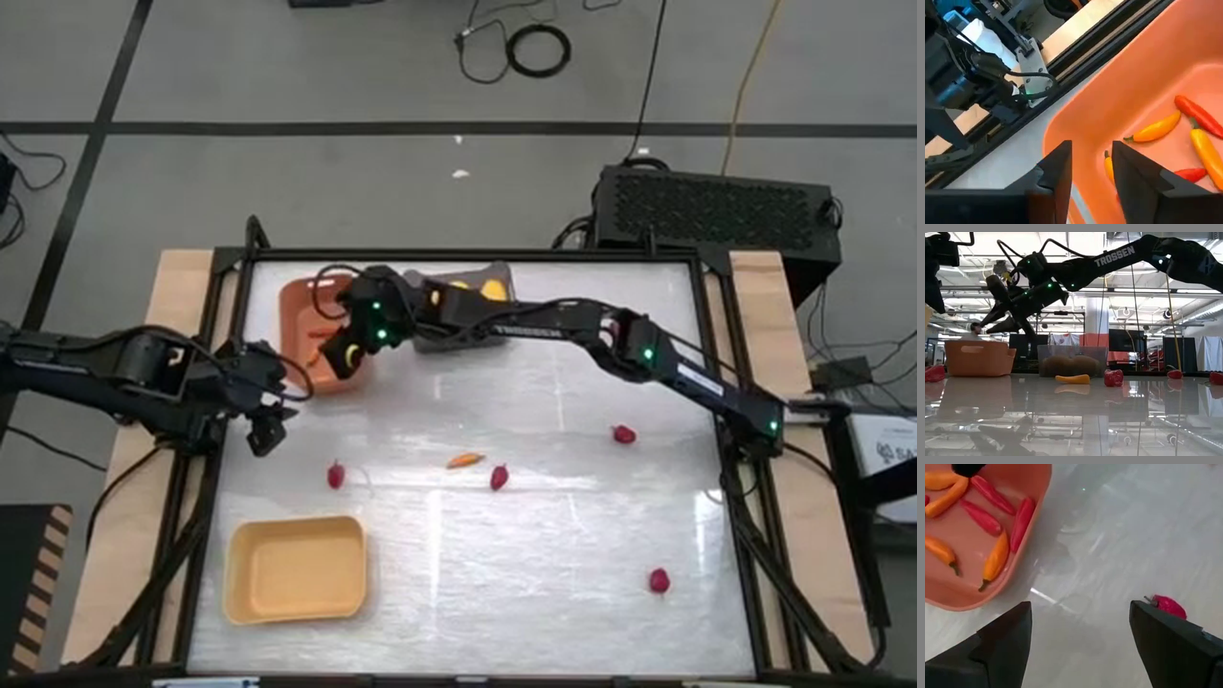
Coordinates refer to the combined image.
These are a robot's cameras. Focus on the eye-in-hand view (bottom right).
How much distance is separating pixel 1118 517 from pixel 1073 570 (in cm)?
7.5

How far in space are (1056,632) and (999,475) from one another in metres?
0.165

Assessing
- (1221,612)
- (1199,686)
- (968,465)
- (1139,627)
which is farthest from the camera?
(1221,612)

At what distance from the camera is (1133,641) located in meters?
0.242

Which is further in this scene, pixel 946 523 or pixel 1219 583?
pixel 1219 583

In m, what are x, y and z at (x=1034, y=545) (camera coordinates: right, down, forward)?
(-0.040, -0.031, 0.247)

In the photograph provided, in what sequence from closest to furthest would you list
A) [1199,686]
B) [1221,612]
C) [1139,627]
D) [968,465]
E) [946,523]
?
[1199,686] → [1139,627] → [968,465] → [946,523] → [1221,612]

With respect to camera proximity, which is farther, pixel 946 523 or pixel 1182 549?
pixel 1182 549

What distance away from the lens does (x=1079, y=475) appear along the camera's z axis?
10.47 inches

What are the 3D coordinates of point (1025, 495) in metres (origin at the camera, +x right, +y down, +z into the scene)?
(-0.050, -0.083, 0.245)

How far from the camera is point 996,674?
6.3 centimetres

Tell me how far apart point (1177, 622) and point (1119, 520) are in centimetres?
19.3

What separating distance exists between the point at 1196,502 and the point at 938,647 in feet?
1.010

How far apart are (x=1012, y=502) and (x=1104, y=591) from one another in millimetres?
131

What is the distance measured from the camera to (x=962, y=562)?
0.232 meters

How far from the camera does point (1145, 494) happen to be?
0.270 m

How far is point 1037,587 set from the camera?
0.240 m

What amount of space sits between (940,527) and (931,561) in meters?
0.036

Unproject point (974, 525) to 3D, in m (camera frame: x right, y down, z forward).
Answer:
(-0.101, -0.051, 0.239)

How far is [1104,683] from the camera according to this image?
233 mm

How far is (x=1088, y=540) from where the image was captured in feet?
0.834

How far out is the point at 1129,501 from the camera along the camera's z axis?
267 mm

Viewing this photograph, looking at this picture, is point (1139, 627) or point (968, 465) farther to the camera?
point (968, 465)
